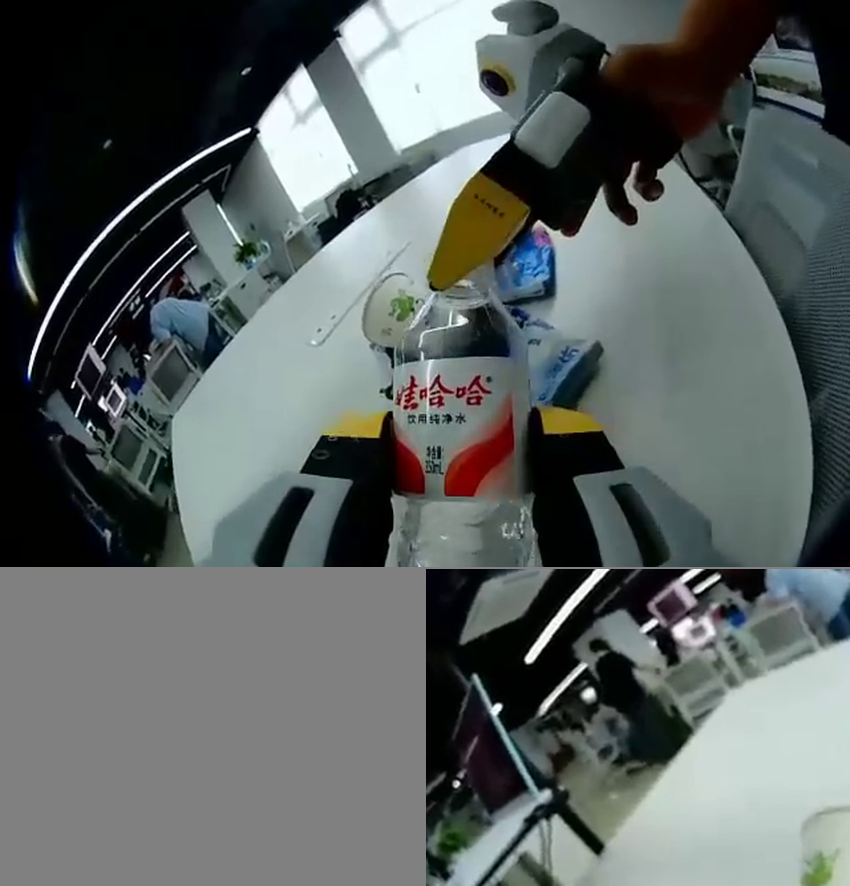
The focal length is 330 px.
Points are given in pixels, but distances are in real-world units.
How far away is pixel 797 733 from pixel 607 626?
16.059 ft

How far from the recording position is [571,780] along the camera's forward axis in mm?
4340

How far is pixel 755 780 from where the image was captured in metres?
0.43

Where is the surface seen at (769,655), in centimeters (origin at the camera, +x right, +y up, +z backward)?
(96.0, 58.6, -233.4)

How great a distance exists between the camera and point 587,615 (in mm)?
5091

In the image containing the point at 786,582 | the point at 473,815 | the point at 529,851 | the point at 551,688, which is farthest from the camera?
the point at 551,688

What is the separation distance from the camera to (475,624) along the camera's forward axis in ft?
9.70

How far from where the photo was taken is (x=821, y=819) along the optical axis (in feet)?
0.51

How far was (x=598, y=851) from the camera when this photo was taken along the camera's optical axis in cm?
70.8

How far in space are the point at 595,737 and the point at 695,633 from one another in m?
1.72

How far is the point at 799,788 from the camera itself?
34.5 cm

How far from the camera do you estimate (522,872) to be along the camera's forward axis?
5.588ft

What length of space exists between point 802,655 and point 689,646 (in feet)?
4.98

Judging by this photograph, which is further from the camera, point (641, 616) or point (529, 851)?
point (641, 616)

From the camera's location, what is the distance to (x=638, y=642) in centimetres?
507.0

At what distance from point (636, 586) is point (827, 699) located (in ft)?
17.08

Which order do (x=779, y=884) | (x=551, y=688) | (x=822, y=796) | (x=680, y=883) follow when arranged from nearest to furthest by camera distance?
(x=779, y=884) → (x=822, y=796) → (x=680, y=883) → (x=551, y=688)

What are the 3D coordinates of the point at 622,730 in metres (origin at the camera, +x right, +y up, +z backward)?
(-0.180, -0.034, -3.865)

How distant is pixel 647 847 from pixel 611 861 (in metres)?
0.08

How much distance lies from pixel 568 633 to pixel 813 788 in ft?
16.96

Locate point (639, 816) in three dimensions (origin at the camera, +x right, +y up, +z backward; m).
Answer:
(0.003, -0.166, -0.602)

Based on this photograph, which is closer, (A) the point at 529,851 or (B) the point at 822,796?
(B) the point at 822,796

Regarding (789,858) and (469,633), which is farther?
(469,633)
